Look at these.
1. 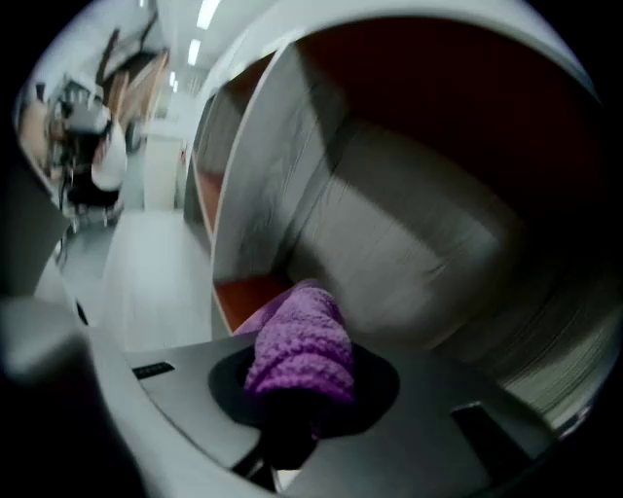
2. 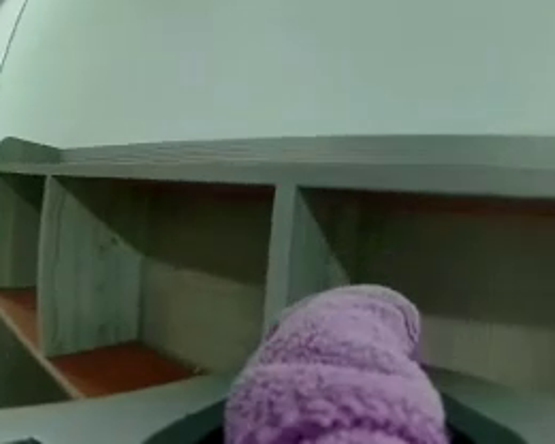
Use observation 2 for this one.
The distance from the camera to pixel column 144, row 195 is 43.1 centimeters.
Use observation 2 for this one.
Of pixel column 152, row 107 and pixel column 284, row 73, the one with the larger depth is pixel column 152, row 107.
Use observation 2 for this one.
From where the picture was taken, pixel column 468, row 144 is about 21.1 centimeters away.
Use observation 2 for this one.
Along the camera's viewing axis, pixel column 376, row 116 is 28.3 centimeters out.
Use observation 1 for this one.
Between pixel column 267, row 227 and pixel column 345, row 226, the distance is 10.6 centimeters.
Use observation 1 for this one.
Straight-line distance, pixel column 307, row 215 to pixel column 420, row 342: 24.3 centimeters.
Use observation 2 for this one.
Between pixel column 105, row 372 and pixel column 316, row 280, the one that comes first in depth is pixel column 316, row 280.
